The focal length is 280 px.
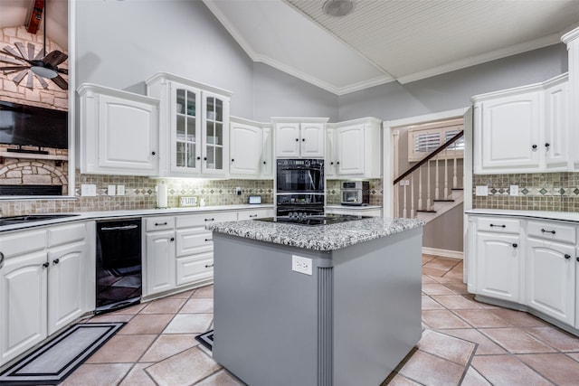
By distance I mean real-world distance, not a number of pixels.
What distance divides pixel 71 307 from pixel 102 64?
2.39 meters

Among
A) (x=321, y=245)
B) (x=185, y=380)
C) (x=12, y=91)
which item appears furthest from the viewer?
(x=12, y=91)

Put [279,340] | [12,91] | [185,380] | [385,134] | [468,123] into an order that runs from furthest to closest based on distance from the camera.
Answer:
1. [385,134]
2. [468,123]
3. [12,91]
4. [185,380]
5. [279,340]

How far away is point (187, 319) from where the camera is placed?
7.82 ft

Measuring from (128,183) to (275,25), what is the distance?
282 centimetres

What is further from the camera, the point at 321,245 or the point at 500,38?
the point at 500,38

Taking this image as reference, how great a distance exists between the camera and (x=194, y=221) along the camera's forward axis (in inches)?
120

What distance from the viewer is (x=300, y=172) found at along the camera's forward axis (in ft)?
13.4

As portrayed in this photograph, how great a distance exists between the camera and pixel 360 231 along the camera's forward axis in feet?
4.68

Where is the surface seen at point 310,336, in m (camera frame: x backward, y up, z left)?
(-1.24, -0.63, -0.09)

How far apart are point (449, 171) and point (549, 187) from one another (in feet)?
5.81

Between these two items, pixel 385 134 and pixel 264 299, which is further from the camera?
pixel 385 134

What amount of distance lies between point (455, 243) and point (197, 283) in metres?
3.92

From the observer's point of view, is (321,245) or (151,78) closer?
(321,245)

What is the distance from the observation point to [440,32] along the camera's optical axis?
2914mm

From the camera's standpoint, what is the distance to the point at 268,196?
453 cm

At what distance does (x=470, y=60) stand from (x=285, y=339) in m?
3.93

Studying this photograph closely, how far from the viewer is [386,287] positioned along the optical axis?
1.61m

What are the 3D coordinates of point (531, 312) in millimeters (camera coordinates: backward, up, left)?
(-2494, -1058, -2144)

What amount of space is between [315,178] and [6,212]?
3.26 meters

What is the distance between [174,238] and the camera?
2.88 metres

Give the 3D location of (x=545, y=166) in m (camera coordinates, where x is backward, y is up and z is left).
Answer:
(-2.65, 0.25, -2.41)

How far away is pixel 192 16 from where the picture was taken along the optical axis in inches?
147
